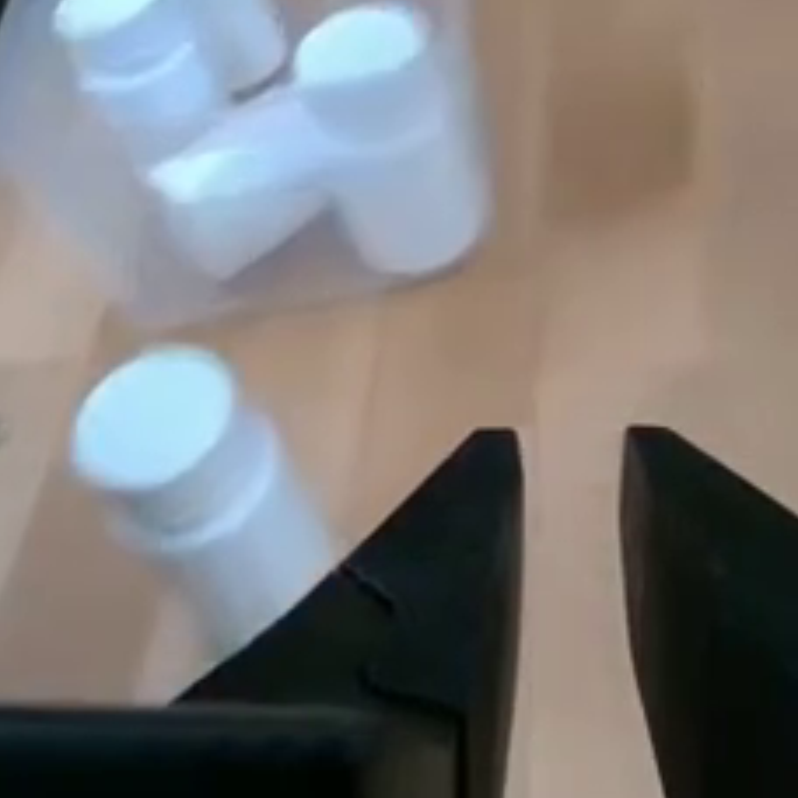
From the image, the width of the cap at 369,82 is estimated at 3.7 centimetres.
